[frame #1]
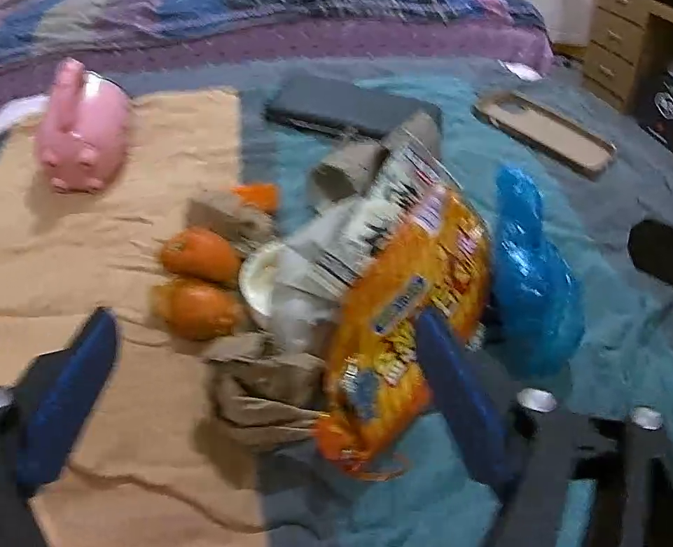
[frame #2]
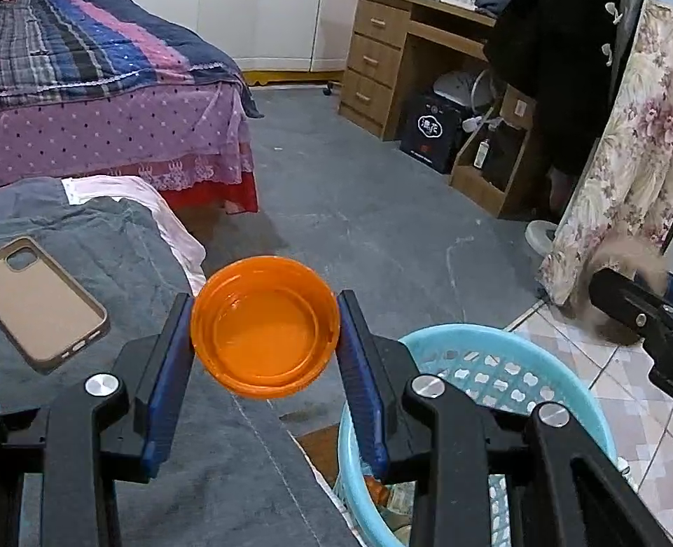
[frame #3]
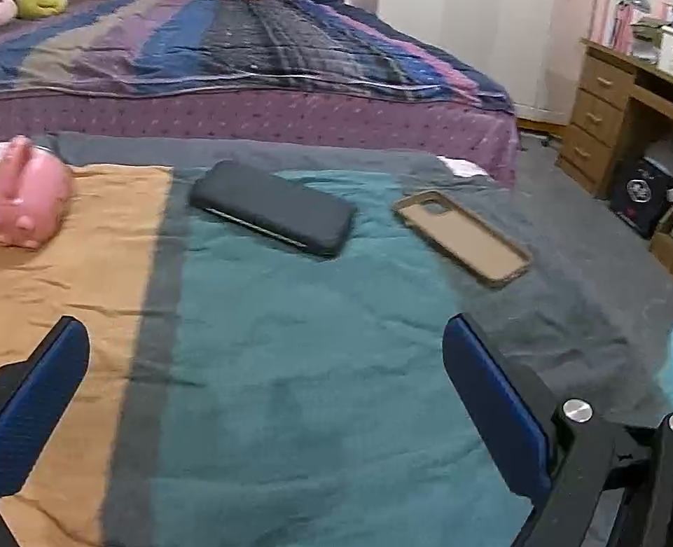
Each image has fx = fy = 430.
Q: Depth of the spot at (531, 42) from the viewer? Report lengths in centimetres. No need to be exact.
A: I'd say 222 centimetres.
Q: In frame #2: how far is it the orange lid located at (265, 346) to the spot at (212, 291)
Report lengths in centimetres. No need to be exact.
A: Just about 2 centimetres.
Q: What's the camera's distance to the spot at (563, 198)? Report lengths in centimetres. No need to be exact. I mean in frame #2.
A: Roughly 163 centimetres.
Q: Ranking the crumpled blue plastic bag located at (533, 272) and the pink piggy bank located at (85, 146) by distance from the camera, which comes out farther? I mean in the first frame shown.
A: Probably the pink piggy bank.
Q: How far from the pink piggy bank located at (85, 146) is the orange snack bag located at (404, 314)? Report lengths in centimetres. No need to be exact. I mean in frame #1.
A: Roughly 24 centimetres.
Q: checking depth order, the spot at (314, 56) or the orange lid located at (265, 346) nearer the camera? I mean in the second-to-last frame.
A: Closer: the orange lid located at (265, 346)
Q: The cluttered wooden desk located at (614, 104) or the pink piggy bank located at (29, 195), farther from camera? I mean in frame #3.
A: Farther: the cluttered wooden desk
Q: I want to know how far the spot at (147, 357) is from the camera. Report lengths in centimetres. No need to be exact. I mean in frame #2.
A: 9 centimetres from the camera.
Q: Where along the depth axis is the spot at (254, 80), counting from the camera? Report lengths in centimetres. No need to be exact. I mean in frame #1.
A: Close to 41 centimetres.
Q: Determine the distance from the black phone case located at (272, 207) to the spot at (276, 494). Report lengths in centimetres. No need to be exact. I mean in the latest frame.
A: ~26 centimetres
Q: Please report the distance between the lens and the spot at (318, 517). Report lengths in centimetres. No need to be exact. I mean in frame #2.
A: Its depth is about 24 centimetres.
